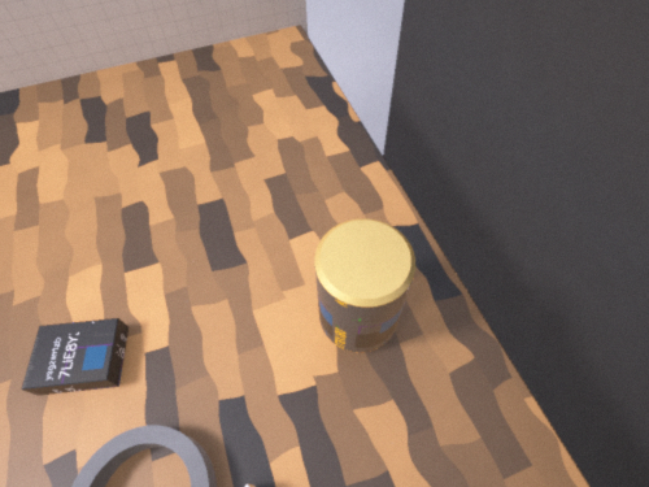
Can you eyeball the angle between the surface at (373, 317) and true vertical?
Around 0 degrees.
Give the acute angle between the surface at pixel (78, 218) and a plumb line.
Around 90 degrees.
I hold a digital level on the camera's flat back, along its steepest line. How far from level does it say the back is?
Around 32 degrees.
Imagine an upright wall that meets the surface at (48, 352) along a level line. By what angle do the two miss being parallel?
Around 90 degrees.
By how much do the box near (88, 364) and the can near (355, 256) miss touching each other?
Around 0.178 m.
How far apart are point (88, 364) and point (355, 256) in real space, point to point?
Around 0.242 m.
